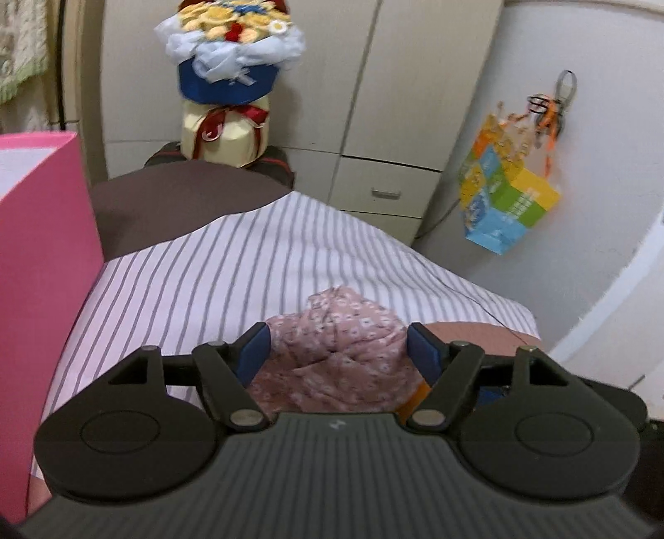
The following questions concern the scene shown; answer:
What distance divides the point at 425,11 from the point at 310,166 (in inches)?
21.77

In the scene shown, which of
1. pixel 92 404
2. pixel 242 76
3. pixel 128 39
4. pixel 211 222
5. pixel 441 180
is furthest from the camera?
pixel 441 180

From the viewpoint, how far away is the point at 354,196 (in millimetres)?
956

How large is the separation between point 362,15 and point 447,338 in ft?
2.437

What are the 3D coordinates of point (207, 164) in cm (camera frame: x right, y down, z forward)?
(-17.0, -12.2, 37.9)

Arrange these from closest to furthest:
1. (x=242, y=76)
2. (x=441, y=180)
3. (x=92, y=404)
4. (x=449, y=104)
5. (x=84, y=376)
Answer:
(x=92, y=404)
(x=84, y=376)
(x=242, y=76)
(x=449, y=104)
(x=441, y=180)

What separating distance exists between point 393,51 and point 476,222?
0.486 m

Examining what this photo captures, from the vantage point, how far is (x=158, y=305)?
0.187 meters

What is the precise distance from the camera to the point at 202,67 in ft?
1.297

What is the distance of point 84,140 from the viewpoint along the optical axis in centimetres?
73.6

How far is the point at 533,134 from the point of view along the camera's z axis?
505mm

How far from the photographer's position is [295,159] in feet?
2.745

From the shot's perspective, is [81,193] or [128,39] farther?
[128,39]

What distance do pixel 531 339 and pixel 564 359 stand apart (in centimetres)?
39.5

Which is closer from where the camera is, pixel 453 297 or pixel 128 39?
pixel 453 297

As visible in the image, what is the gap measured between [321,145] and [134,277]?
710 mm

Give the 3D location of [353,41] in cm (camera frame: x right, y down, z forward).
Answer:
(4.7, -53.0, 63.5)

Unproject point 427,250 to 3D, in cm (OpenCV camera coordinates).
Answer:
(33.0, -1.7, 107.0)

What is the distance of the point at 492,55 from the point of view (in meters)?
0.702

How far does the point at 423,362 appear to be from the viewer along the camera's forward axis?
0.378 feet

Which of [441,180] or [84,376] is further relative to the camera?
[441,180]

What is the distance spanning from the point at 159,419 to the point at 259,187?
323 mm

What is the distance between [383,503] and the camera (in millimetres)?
38
